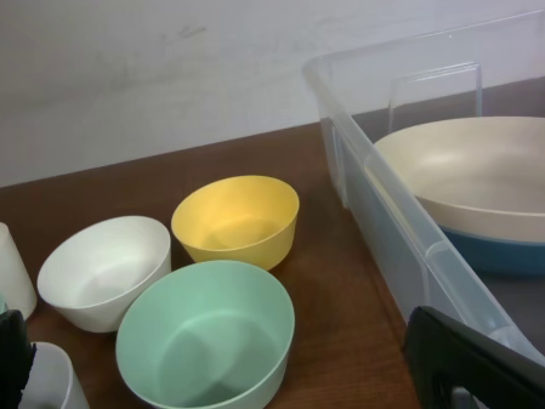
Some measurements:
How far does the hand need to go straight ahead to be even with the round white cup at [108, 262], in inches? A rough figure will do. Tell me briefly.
10 inches from the fingertips.
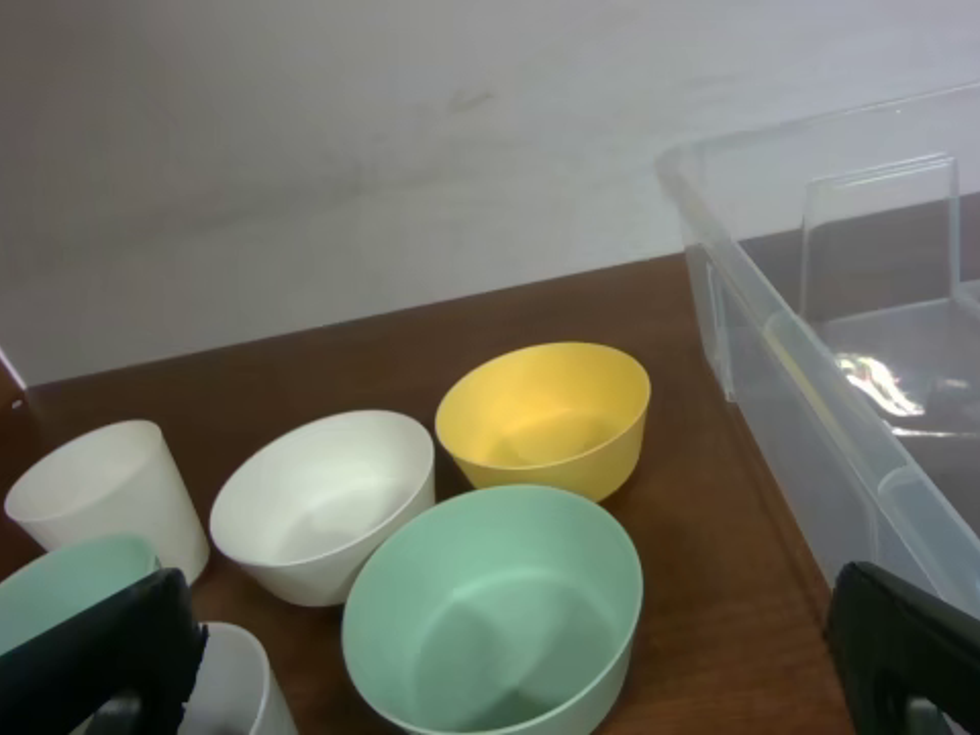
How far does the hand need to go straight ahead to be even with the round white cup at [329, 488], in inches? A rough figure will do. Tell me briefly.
10 inches from the fingertips.
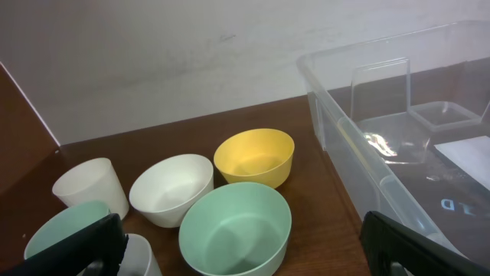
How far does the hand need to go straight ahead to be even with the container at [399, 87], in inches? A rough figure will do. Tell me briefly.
14 inches from the fingertips.
